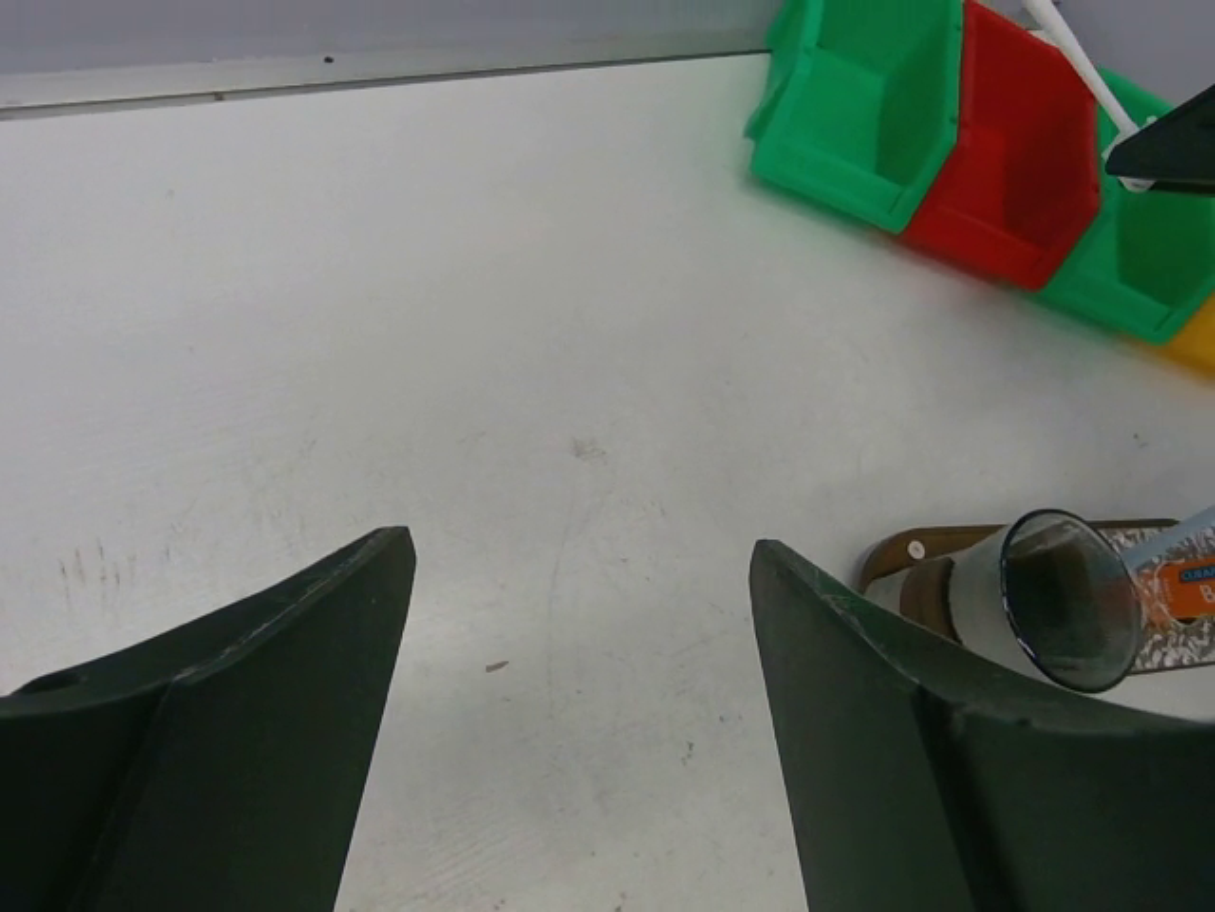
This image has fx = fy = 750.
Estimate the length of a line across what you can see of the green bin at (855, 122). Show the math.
Physical size ≈ 13.3 cm
Edge pixels: (759, 107), (956, 118)
Size in the image = √((956 − 759)² + (118 − 107)²) = 197 px
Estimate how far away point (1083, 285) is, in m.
0.55
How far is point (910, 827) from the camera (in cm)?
7.2
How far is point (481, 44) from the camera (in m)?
0.51
